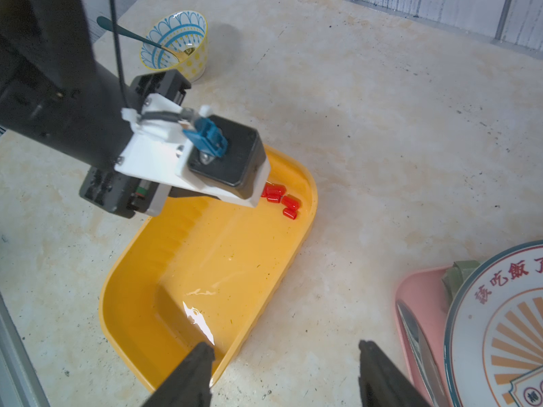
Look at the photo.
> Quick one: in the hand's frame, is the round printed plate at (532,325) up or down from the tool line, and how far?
down 3.2 in
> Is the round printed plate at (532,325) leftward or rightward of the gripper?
right
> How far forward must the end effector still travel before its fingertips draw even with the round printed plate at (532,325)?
3.0 in
